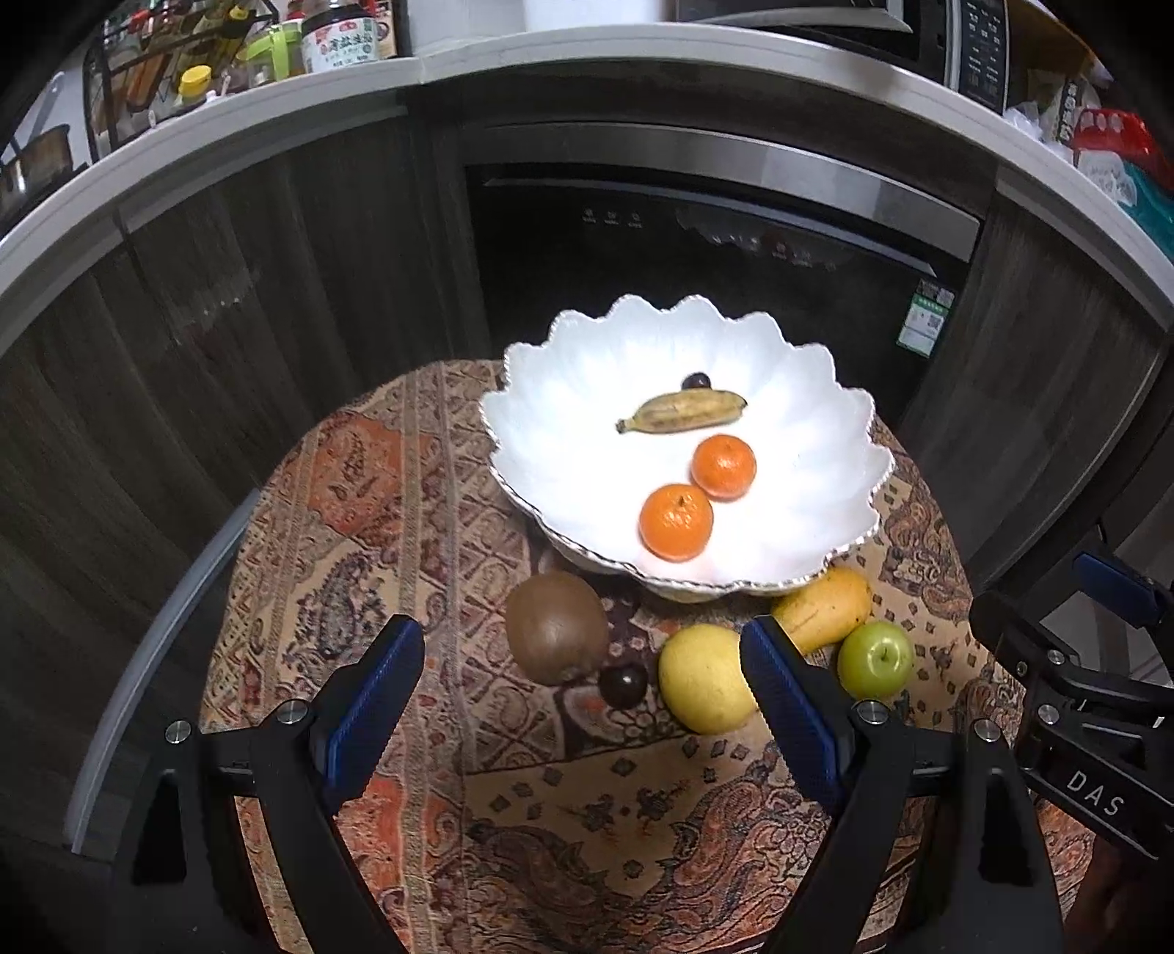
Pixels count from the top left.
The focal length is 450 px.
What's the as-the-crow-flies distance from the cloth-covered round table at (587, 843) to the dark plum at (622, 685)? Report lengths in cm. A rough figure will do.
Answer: 9
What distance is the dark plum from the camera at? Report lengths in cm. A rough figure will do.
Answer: 22
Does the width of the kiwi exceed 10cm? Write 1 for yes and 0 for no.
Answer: 0
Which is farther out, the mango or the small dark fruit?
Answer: small dark fruit
